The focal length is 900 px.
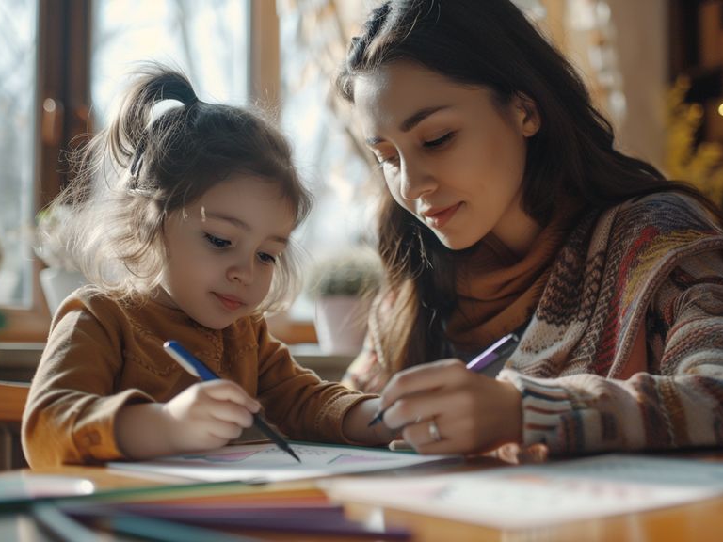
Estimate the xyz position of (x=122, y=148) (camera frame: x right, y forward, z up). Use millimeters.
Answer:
(-326, 1230, 168)

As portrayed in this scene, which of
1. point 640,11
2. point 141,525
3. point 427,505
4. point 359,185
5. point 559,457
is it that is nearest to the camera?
point 141,525

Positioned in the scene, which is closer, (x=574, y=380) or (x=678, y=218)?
(x=574, y=380)

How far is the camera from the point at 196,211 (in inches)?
43.7

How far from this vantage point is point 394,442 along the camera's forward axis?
3.00ft

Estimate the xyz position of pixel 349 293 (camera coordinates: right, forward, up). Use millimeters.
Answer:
(-30, 2316, -57)

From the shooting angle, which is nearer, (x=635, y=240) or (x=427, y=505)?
(x=427, y=505)

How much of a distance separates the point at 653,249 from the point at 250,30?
199cm

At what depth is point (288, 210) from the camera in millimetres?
1168

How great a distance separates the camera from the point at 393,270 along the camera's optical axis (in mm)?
1534

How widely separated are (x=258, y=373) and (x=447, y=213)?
343 mm

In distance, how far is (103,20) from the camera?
8.02ft

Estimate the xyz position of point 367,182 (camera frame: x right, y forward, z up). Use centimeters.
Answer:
(2, 289, 28)

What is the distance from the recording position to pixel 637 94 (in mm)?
3746

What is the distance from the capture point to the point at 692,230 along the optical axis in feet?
3.58

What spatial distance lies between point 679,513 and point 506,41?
2.99 feet

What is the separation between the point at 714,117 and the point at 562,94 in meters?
2.60

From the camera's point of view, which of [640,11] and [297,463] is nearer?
[297,463]

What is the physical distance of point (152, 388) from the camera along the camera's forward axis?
103 centimetres

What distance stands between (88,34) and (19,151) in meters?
0.37

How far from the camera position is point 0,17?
222 cm

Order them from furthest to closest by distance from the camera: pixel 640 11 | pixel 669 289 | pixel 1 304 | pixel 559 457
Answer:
1. pixel 640 11
2. pixel 1 304
3. pixel 669 289
4. pixel 559 457

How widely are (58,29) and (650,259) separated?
5.89 feet
